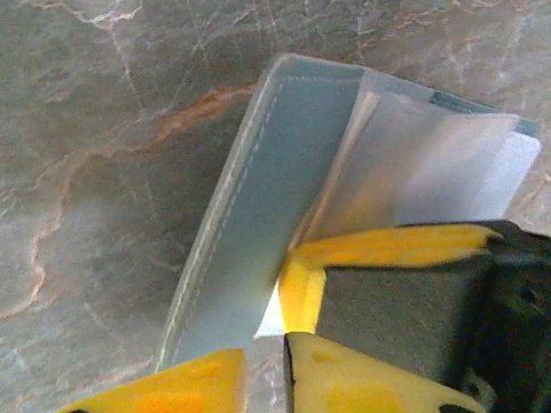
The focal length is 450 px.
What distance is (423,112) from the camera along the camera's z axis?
0.148 metres

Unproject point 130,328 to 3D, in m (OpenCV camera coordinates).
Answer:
(-0.046, 0.039, 0.143)

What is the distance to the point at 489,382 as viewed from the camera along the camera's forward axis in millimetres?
103

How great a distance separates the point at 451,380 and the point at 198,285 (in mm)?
72

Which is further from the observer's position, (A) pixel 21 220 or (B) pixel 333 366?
(A) pixel 21 220

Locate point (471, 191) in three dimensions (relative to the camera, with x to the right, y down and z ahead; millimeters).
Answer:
(70, -5, 163)

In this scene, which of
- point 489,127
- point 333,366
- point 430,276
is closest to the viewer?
point 333,366

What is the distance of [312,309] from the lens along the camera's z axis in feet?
0.394

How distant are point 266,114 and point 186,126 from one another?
2.1 cm

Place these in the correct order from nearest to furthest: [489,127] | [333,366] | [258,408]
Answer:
1. [333,366]
2. [489,127]
3. [258,408]

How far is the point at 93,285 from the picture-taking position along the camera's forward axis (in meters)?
0.128

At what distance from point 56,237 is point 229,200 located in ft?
0.152

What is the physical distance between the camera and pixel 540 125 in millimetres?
202

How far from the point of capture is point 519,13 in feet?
0.526

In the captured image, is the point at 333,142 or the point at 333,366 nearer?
the point at 333,366

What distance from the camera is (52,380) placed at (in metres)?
0.138

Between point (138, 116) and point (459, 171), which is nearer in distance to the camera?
point (138, 116)

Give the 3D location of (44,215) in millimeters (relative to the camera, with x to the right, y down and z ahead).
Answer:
(-58, 2, 111)

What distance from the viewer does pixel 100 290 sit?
13.0 cm

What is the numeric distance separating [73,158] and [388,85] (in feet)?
0.318

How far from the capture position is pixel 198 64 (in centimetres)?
11.1

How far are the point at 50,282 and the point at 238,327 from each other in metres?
0.063
